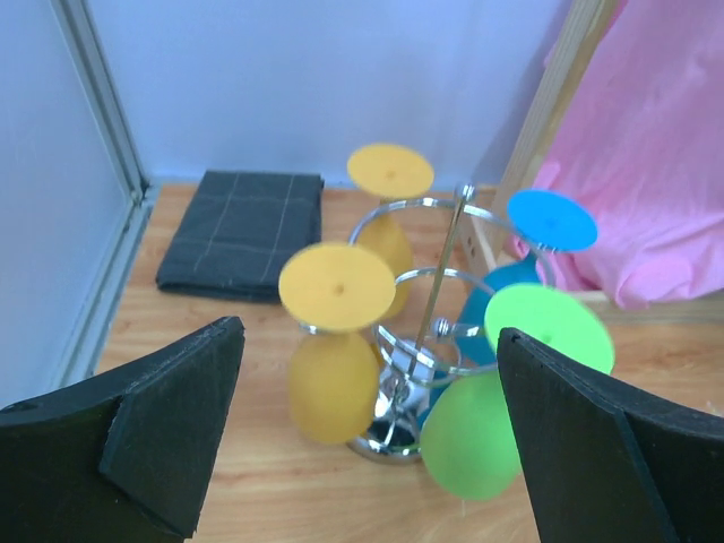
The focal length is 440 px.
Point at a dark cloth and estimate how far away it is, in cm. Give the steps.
Location: (244, 223)
Endpoints: (178, 229), (318, 241)
Span in pixels = sqrt((318 - 178)^2 + (241 - 229)^2) = 141 px
Actual span ≈ 19.4 cm
Distance from the camera = focal length * actual span / span in pixels = 440 * 19.4 / 141 = 60.5 cm
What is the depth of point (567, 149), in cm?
64.0
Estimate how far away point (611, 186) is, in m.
0.62
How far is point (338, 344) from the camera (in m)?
0.33
